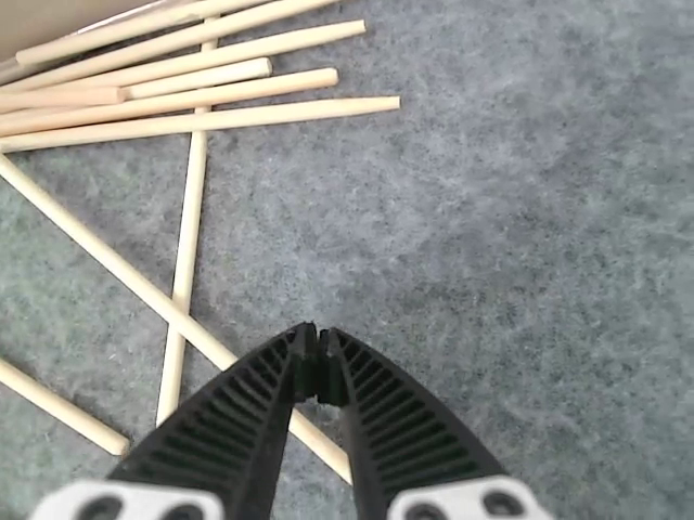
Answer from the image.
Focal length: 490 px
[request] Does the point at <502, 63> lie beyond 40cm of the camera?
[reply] No
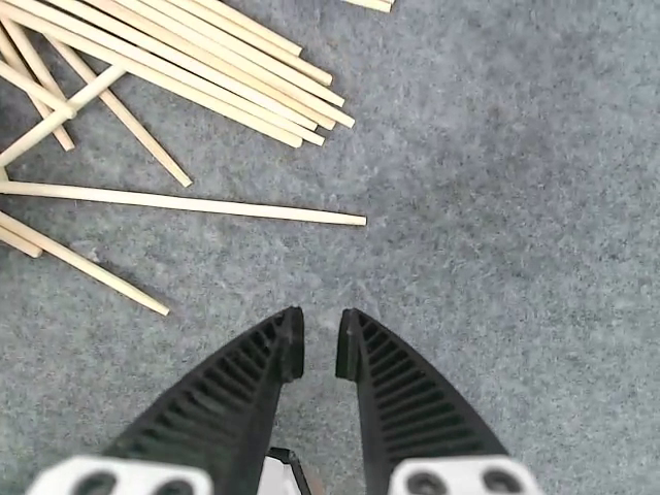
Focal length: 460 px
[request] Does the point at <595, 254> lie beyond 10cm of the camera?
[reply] Yes
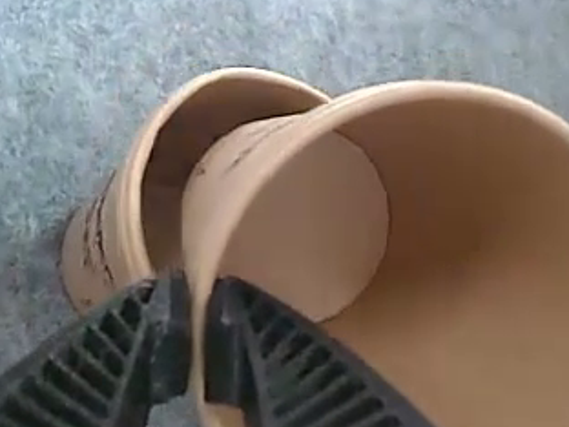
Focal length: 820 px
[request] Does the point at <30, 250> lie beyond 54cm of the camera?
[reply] No
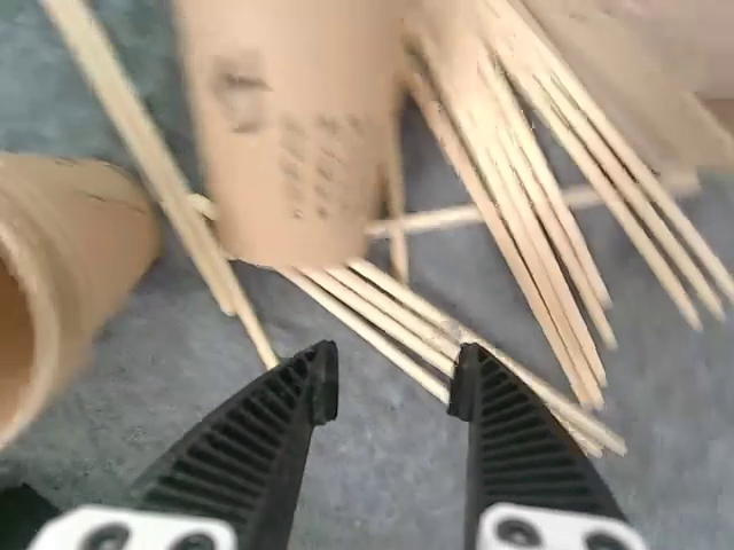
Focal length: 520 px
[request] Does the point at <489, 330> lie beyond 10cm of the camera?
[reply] Yes
